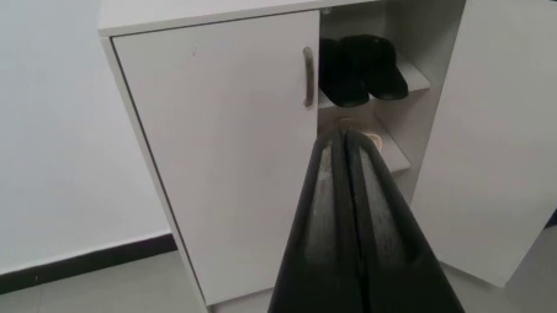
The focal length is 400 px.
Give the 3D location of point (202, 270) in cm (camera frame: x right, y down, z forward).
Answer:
(-13.9, 21.2, 76.5)

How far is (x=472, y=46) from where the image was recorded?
0.586 metres

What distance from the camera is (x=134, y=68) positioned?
47.1cm

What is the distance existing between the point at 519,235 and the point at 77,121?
89.2 centimetres

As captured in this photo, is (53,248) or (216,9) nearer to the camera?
(216,9)

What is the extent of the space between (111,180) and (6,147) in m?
0.202

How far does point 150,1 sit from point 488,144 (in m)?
0.567

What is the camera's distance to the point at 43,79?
749 millimetres

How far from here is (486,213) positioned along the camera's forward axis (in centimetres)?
76.1

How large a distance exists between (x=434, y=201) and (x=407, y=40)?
331 mm

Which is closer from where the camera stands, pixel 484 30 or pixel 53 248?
pixel 484 30

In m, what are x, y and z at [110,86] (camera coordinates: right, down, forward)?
(-0.311, -0.130, 0.780)

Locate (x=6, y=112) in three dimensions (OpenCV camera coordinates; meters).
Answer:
(-0.493, -0.080, 0.776)

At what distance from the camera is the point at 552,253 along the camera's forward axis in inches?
44.46

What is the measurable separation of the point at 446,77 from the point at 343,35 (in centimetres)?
27.3

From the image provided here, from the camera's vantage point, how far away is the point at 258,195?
2.213 feet

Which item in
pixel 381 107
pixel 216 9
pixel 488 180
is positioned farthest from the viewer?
pixel 381 107

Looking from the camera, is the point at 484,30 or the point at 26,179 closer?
the point at 484,30

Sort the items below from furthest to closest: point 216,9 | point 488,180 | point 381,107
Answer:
point 381,107 → point 488,180 → point 216,9

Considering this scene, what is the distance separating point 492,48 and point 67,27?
681 mm

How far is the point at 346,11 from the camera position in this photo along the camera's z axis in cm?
80.7

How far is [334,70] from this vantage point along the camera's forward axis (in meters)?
0.729

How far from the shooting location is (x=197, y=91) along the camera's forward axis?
0.514 m
